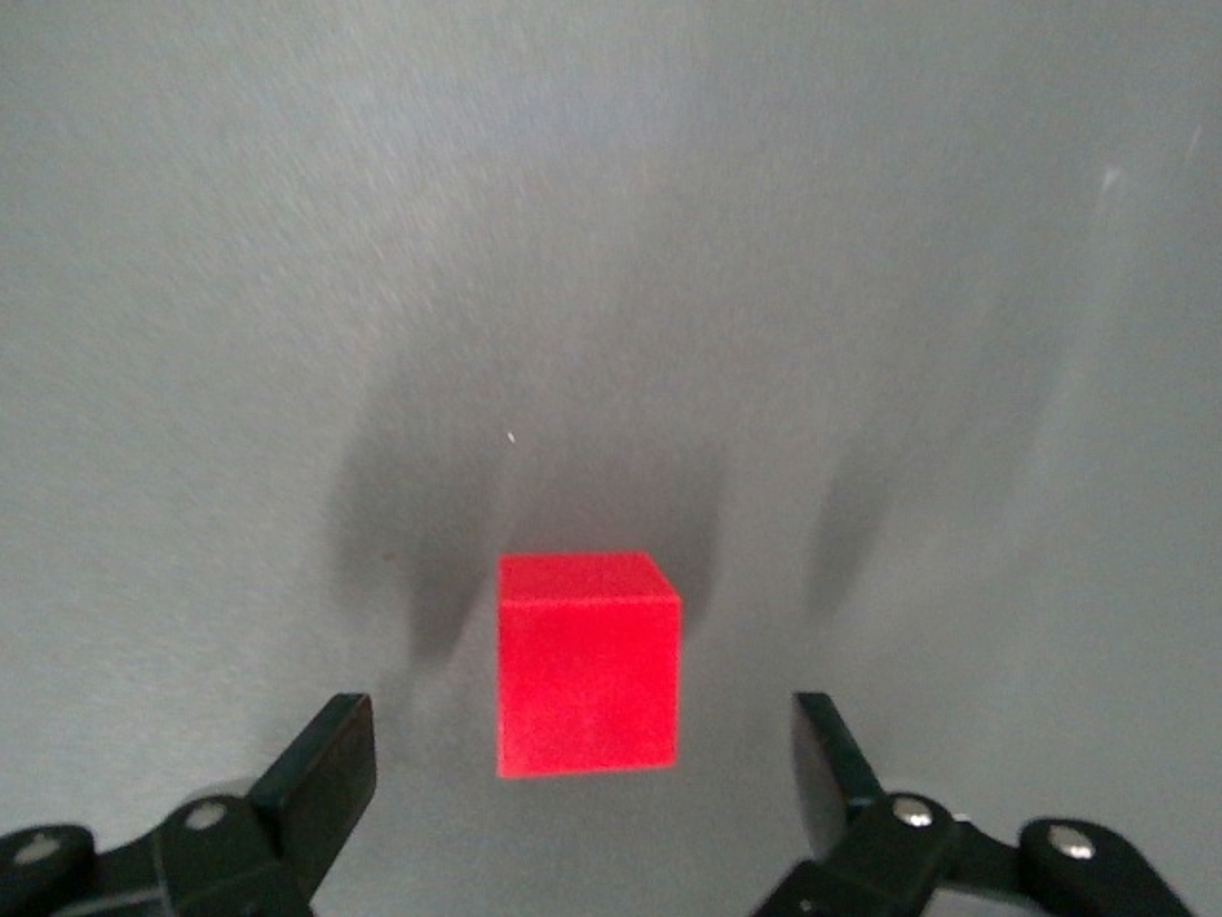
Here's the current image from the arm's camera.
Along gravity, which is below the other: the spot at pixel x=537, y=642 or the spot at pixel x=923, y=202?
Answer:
spot at pixel x=923, y=202
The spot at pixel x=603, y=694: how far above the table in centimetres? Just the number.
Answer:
4.2
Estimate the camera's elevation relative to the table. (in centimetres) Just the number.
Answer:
16.9
